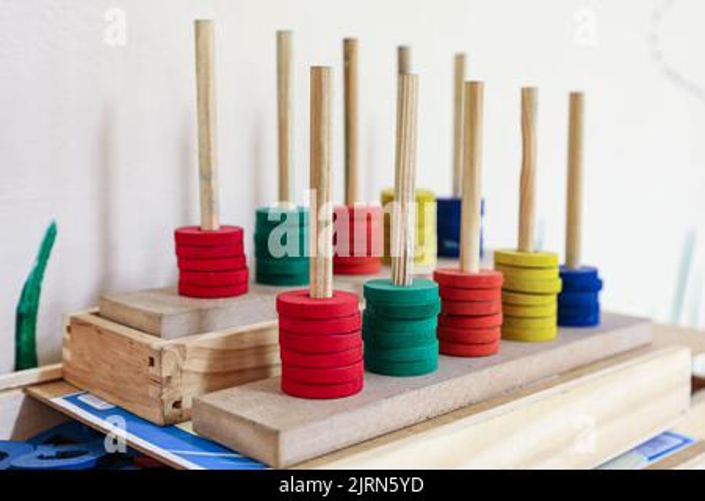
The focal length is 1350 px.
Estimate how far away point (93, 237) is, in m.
0.675
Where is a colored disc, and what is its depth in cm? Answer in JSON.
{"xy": [317, 304], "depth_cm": 56.7}
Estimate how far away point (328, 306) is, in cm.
56.7
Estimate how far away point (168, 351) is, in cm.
59.3
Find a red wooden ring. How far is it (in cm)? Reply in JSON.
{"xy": [321, 357], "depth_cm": 57.0}
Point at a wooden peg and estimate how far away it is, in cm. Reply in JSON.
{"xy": [320, 182], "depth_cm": 57.1}
